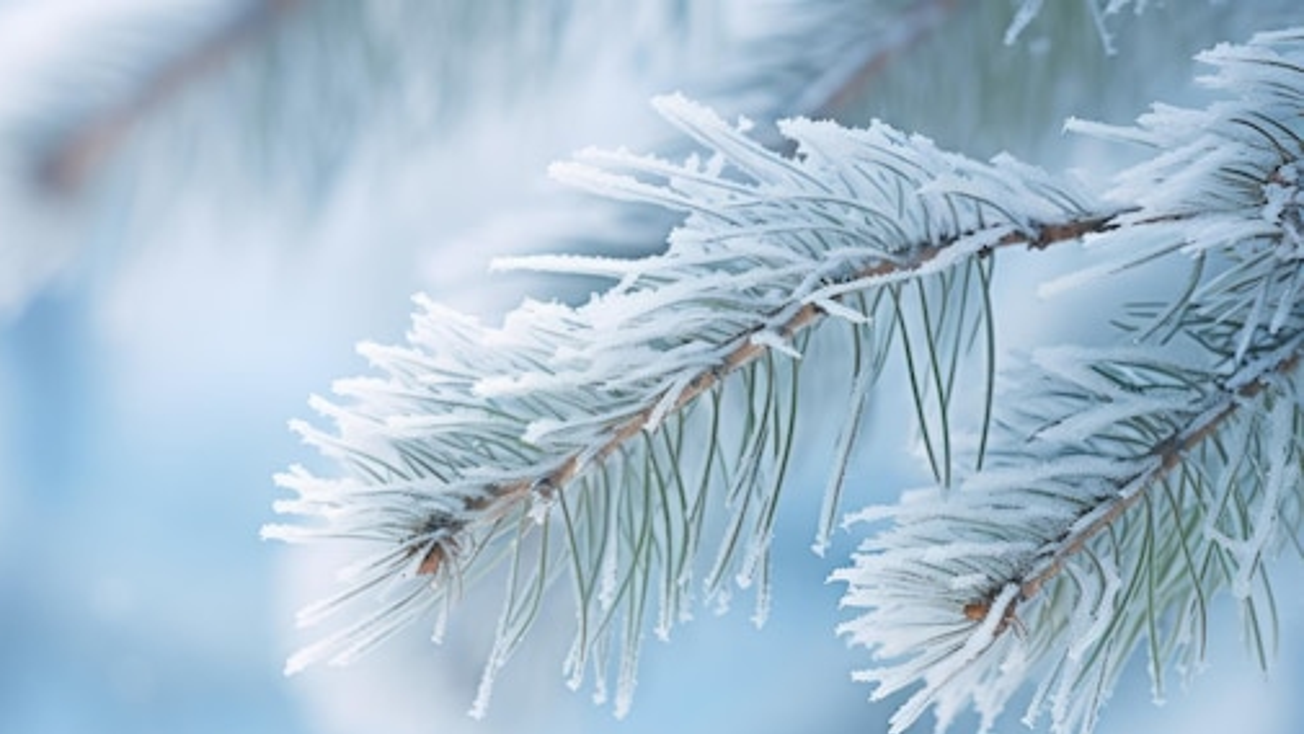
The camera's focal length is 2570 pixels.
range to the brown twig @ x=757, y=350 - 0.472 m
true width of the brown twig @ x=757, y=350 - 0.005 m
